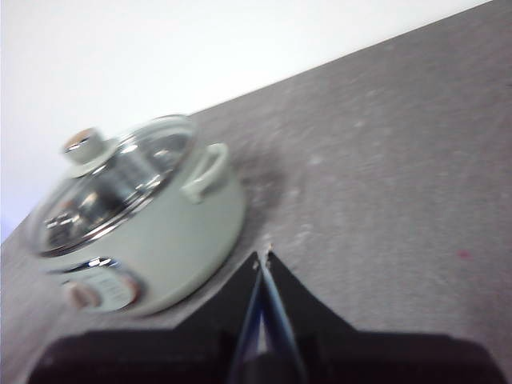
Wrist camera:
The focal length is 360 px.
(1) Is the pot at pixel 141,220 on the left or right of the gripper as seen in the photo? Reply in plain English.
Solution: Measured against the claw, the pot at pixel 141,220 lies left.
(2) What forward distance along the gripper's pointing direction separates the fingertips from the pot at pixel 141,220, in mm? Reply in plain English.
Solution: The forward distance from the fingertips along the gripper's axis to the pot at pixel 141,220 is 192 mm.
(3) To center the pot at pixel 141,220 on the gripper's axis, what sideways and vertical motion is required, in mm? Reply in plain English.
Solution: The alignment correction needed for the pot at pixel 141,220 in gripper coordinates is 114 mm to the left and 77 mm down.
